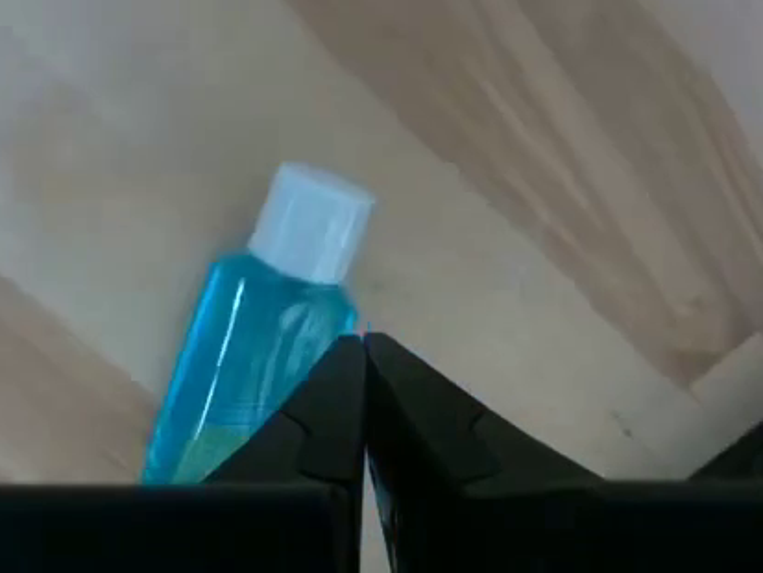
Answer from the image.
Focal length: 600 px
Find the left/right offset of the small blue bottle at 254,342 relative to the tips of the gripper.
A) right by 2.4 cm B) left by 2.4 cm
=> B
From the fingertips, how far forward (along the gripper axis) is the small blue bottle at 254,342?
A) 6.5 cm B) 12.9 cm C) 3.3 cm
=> C
